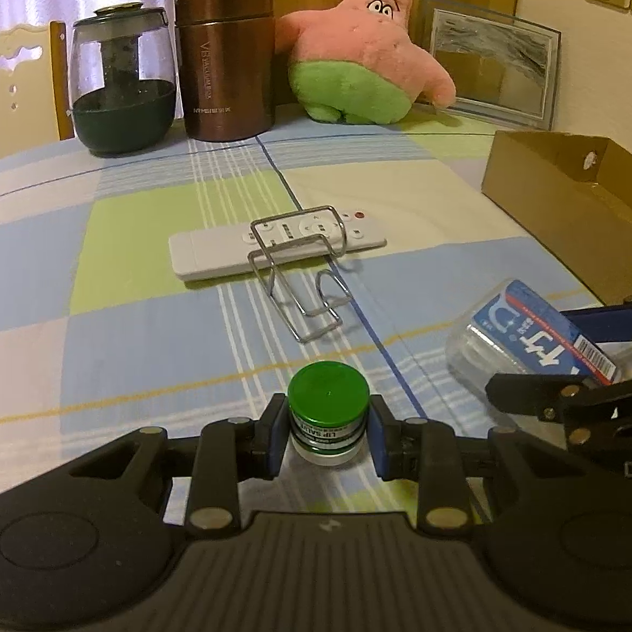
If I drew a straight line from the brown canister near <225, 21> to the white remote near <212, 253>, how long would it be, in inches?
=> 10.6 inches
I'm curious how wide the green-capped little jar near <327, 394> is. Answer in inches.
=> 1.0 inches
